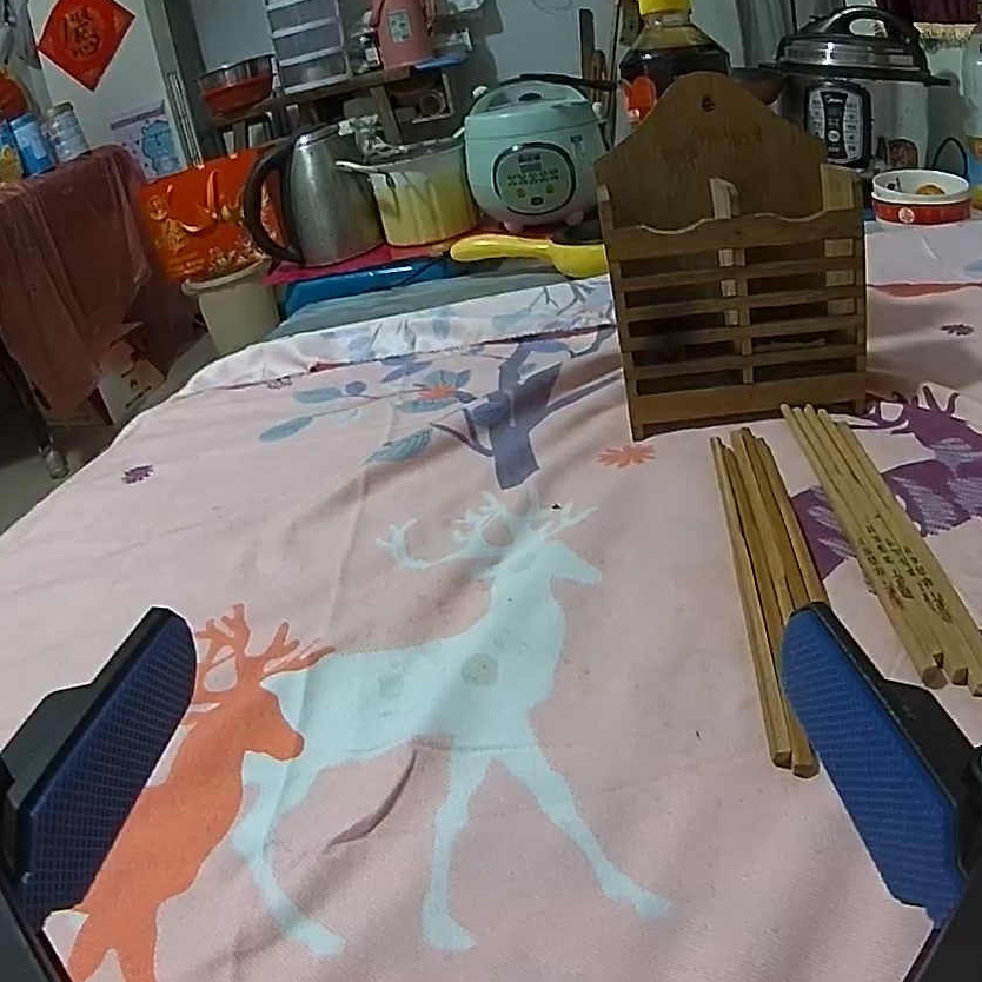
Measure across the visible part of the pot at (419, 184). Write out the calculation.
Physical span ≈ 15.3 cm
Edges: (398, 147), (420, 244)
Span in pixels = √((420 − 398)² + (244 − 147)²) = 99 px
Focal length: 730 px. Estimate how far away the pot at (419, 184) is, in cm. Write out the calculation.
Depth = focal length × physical span / span in pixels = 730 × 15.3 / 99 = 112.8 cm
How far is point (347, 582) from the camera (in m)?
0.313
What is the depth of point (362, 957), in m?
0.146
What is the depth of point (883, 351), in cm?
43.4
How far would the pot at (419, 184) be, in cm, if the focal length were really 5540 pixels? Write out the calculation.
Depth = focal length × physical span / span in pixels = 5540 × 15.3 / 99 = 856.2 cm
